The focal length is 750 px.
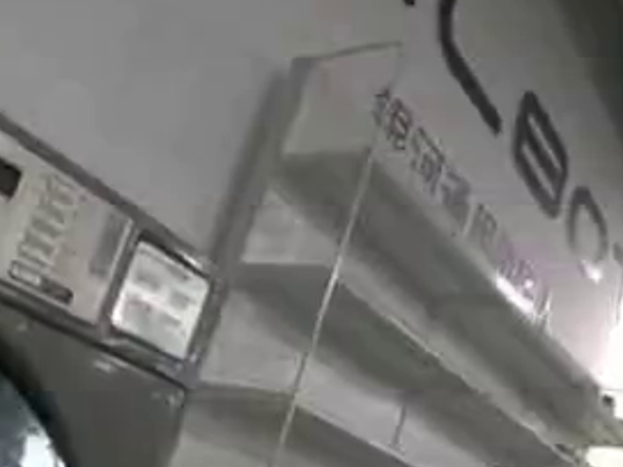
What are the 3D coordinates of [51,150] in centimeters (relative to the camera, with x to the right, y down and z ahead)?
(-19.4, -6.1, 56.9)

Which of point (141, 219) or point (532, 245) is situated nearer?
point (141, 219)

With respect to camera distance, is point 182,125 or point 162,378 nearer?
point 162,378

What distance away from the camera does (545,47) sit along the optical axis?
8.012 ft

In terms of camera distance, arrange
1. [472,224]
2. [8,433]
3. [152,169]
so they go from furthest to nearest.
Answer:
[472,224]
[152,169]
[8,433]

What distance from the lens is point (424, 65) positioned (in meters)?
1.990

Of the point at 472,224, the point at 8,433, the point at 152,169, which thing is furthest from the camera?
the point at 472,224

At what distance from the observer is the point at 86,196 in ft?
1.942

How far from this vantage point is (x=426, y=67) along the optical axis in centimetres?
199.0

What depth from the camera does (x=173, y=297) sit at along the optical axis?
0.661m

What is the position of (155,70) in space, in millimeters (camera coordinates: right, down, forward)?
(-286, -296, 1413)

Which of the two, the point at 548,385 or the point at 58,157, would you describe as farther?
the point at 548,385

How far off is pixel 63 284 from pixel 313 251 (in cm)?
106.0

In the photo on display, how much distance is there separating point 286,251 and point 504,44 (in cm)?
110.9

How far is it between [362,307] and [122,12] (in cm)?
69.7

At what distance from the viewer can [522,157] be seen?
7.672 ft

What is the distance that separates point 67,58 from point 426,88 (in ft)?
3.265

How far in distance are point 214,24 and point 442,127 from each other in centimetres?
76.0

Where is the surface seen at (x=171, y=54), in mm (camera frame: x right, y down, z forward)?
(-261, -330, 1439)

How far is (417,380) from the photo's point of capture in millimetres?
1808

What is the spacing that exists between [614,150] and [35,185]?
2.628 meters

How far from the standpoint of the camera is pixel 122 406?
2.039 ft

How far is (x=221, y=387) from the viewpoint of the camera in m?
1.437
